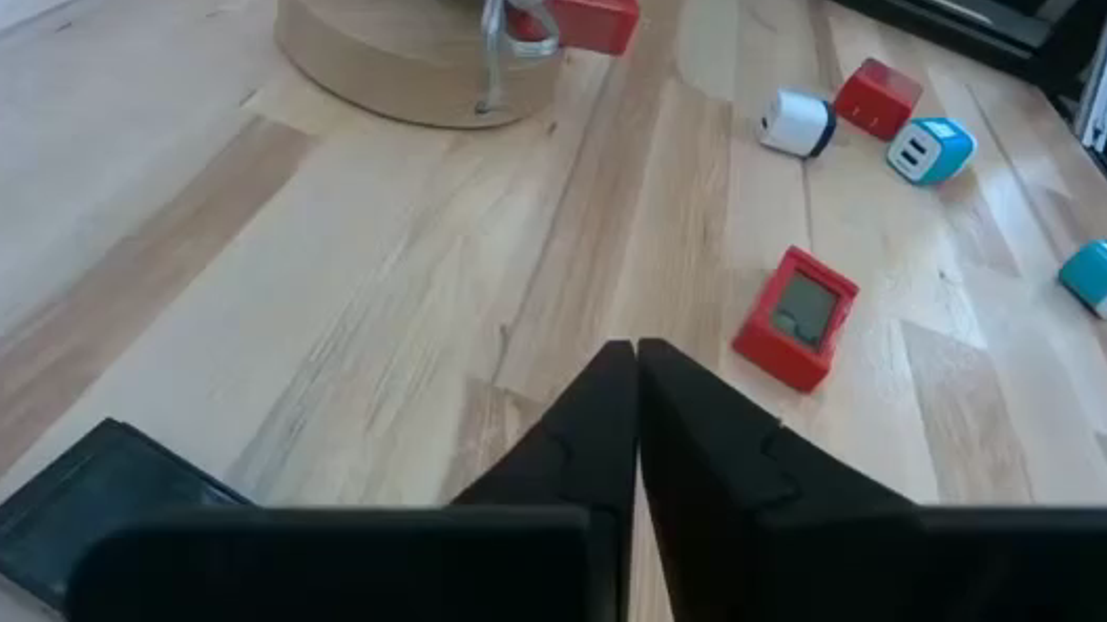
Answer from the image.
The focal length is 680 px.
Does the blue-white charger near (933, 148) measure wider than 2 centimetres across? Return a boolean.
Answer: True
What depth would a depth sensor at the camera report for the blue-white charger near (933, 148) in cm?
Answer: Approximately 40.9 centimetres
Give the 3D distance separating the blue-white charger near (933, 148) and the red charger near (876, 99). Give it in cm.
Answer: Approximately 5.9 centimetres
